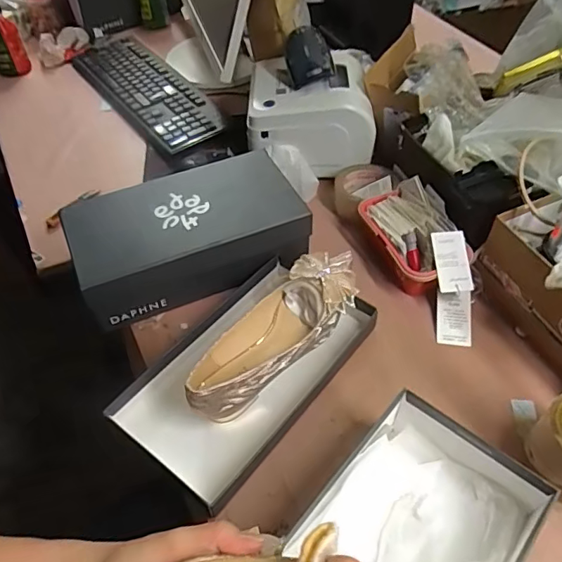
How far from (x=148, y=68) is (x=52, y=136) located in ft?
0.797

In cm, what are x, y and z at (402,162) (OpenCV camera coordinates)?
(18.5, -17.8, 76.9)

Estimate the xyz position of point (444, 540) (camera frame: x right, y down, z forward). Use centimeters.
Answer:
(15.1, 24.0, 45.1)

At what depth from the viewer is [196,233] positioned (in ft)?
2.083

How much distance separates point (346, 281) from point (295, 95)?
0.336 m

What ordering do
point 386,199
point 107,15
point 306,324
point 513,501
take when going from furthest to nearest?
point 107,15 → point 386,199 → point 306,324 → point 513,501

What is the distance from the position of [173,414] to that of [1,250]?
3.804 ft

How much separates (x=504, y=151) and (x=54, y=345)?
132.3 cm

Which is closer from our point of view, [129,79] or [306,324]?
[306,324]

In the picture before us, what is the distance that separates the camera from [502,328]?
0.640 m

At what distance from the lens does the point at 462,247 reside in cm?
63.2

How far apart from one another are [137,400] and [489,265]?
0.465 meters

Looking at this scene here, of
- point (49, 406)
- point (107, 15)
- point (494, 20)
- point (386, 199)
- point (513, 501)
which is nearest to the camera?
point (513, 501)

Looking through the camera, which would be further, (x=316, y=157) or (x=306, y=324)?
(x=316, y=157)

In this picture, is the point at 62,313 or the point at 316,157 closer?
the point at 316,157

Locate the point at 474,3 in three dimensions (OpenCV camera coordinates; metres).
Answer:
(0.741, -1.060, 1.966)

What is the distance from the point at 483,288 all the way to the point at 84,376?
3.941 feet

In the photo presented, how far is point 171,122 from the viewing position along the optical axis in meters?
0.889

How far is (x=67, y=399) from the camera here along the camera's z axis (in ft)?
4.699

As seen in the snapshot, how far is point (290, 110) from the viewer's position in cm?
74.8

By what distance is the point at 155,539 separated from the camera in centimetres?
31.4

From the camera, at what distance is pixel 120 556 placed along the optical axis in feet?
1.023

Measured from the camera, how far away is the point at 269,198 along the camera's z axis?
0.672 metres
